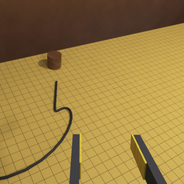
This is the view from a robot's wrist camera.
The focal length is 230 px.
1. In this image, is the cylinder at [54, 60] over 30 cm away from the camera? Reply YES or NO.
YES.
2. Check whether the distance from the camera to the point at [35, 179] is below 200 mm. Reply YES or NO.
NO.
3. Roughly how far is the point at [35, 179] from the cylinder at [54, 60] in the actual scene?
26.6 cm.
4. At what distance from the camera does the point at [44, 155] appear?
35.5 cm.
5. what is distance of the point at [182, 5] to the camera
92.9 cm.
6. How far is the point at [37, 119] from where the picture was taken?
41.2 cm.
